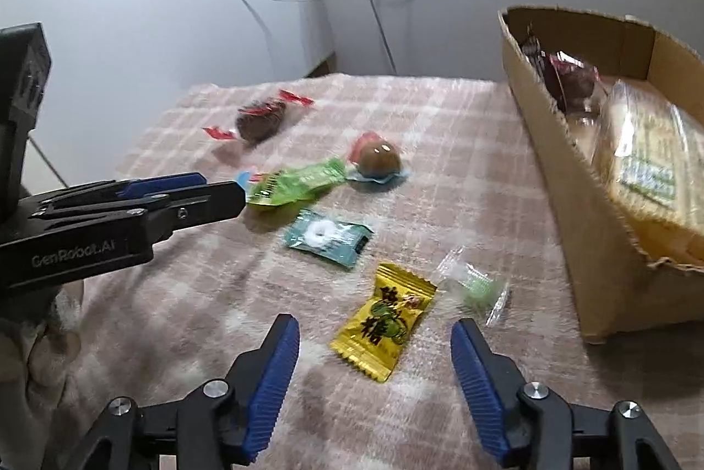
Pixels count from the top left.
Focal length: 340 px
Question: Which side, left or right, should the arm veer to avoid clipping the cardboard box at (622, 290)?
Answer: left

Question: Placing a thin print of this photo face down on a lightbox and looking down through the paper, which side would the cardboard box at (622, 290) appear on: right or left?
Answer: left

